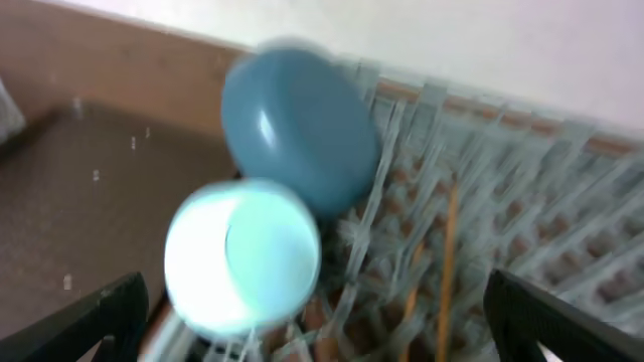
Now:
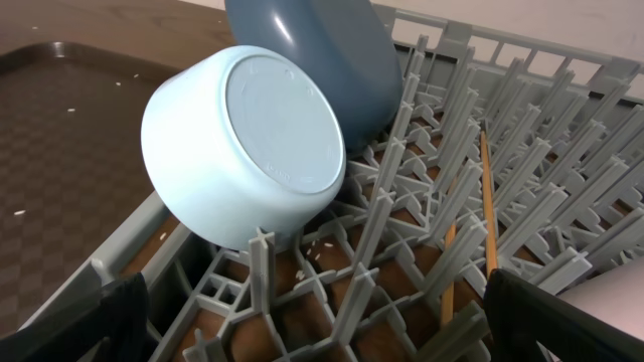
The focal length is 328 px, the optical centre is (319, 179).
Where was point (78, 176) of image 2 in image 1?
[109, 243]
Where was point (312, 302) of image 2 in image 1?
[298, 357]
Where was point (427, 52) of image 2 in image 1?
[409, 105]
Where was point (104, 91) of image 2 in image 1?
[121, 150]
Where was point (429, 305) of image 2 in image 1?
[390, 357]
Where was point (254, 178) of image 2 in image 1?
[247, 305]
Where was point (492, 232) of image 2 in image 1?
[448, 292]
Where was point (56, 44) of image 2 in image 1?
[77, 102]
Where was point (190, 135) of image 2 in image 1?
[201, 274]
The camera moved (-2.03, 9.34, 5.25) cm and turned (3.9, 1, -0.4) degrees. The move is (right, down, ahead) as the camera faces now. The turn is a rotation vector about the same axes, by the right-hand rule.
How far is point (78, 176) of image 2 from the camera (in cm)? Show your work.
Match in image 1: (109, 243)
Lens distortion: small
With the camera's turn undone = (109, 243) rotated by (-3.9, -1, 0.4) degrees = (97, 266)
Parallax in y = 266 - 176 = 90 px
Pixels from centre = 266 - 179 = 87 px
Depth = (focal length × move down - pixels from centre × move ahead) / parallax = (328 × 9.34 - 87 × 5.25) / 90 = (3063.52 - 456.75) / 90 = 2606.77 / 90 = 29.0 cm
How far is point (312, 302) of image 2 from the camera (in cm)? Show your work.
Match in image 1: (298, 357)
Lens distortion: small
With the camera's turn undone = (298, 357) rotated by (-3.9, -1, 0.4) degrees = (290, 387)
Parallax in y = 387 - 302 = 85 px
Pixels from centre = 387 - 179 = 208 px
Depth = (focal length × move down - pixels from centre × move ahead) / parallax = (328 × 9.34 - 208 × 5.25) / 85 = (3063.52 - 1092) / 85 = 1971.52 / 85 = 23.2 cm
